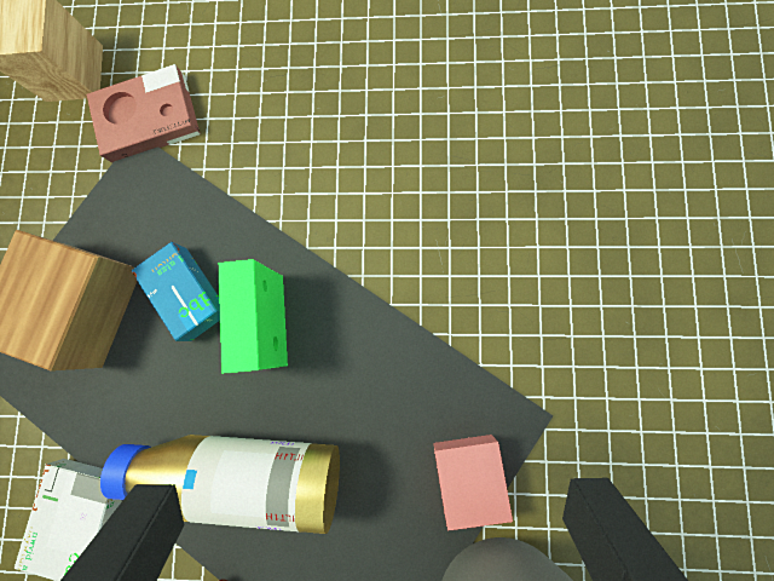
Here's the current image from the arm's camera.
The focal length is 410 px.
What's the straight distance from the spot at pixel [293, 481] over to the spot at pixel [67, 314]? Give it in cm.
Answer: 16.5
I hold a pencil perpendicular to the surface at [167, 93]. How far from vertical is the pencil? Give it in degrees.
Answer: 0
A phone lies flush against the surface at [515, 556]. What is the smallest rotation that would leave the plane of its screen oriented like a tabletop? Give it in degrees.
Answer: 83
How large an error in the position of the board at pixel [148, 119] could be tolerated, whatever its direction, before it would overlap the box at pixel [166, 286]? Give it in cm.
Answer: 8.1
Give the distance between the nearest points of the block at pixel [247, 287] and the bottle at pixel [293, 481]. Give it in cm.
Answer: 4.0
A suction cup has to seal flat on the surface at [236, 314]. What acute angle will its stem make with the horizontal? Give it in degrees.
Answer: 90
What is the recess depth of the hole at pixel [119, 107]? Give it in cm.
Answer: 0.6
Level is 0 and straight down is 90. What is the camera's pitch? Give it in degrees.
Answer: 81
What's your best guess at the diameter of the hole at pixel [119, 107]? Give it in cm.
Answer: 2.5
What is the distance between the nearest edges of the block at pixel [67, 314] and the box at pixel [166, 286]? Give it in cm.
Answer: 0.6
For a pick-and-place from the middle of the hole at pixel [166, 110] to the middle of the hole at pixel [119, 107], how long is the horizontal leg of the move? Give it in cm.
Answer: 3.5
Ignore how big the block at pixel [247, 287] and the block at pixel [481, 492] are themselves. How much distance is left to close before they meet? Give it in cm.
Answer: 10.6
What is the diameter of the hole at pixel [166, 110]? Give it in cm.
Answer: 1.0
